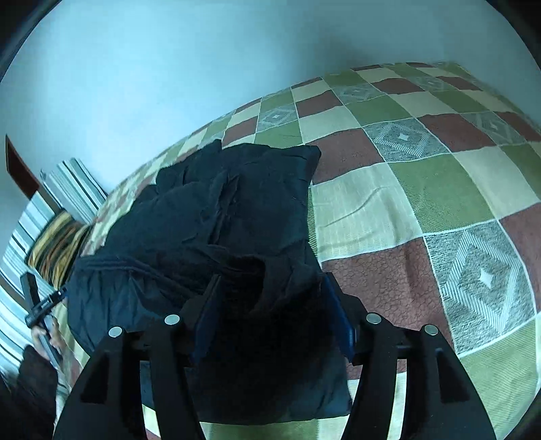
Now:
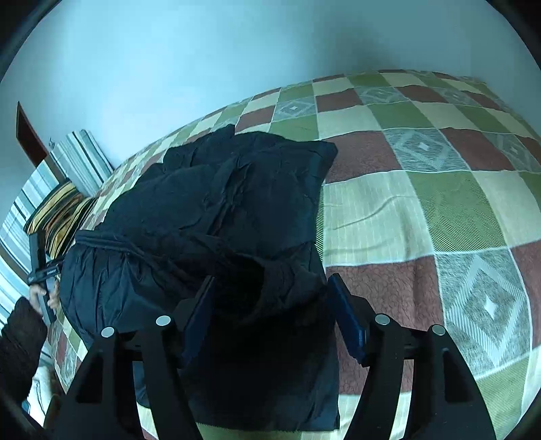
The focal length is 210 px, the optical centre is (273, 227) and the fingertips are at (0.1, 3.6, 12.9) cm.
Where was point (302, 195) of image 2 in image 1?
[292, 198]
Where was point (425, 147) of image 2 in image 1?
[405, 137]
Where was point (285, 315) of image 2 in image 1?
[287, 306]
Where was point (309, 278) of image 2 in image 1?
[306, 270]
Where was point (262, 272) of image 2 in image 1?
[263, 267]
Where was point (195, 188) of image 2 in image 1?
[190, 204]
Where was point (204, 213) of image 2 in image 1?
[201, 226]
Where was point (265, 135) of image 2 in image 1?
[251, 146]
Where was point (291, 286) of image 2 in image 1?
[291, 277]
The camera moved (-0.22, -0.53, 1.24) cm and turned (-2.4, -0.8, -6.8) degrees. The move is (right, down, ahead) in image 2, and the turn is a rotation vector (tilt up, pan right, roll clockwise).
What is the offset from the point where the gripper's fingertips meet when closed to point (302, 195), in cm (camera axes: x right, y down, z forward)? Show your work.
Match in image 1: (292, 198)
Lens distortion: small
With the camera's turn undone = (292, 198) rotated by (2.4, 0.8, 6.8) degrees = (299, 192)
Shift in x = 299 - 302 = -3 px, too small to triangulate
Depth ≈ 19.5 cm
Right of the camera = (x - centre x) · depth / focal length = (302 - 273) · 19.5 / 210 = 2.7 cm
Down from the camera = (y - centre y) · depth / focal length = (195 - 227) · 19.5 / 210 = -3.0 cm
From the fingertips = (right, down, depth) - fingertips = (2.7, -3.0, 19.5) - (0.1, 3.6, 12.9) = (2.6, -6.6, 6.6) cm
If I closed now, would that point be between the fingertips? no
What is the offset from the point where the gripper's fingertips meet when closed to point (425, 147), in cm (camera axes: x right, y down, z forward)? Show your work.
Match in image 1: (405, 137)
Lens distortion: too large to triangulate
Depth ≈ 21.1 cm
Right of the camera ≈ 20.3 cm
Down from the camera ≈ -10.7 cm
From the fingertips = (right, down, depth) - fingertips = (20.3, -10.7, 21.1) - (0.1, 3.6, 12.9) = (20.2, -14.3, 8.2) cm
If I closed now, would that point be between the fingertips? no
